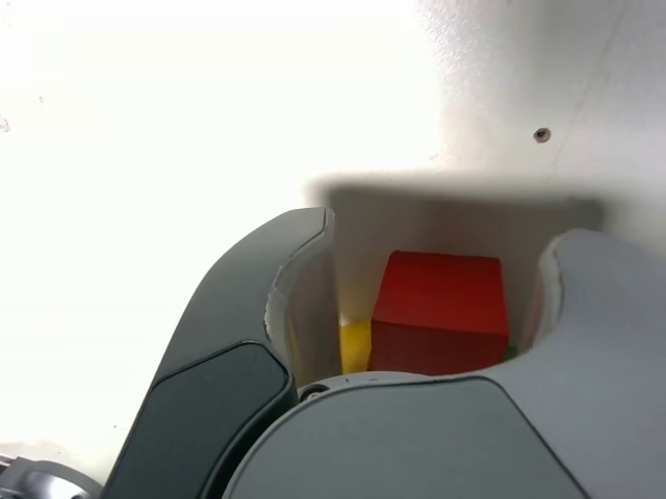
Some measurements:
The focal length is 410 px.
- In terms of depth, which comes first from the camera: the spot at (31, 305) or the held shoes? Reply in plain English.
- The camera can't see the held shoes from here.
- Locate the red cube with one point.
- (442, 313)
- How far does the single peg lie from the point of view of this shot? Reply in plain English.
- I can't spot any single peg.
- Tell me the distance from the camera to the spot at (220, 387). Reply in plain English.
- Somewhere near 67 millimeters.
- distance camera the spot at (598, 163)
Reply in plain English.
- About 120 millimeters.
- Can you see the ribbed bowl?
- no
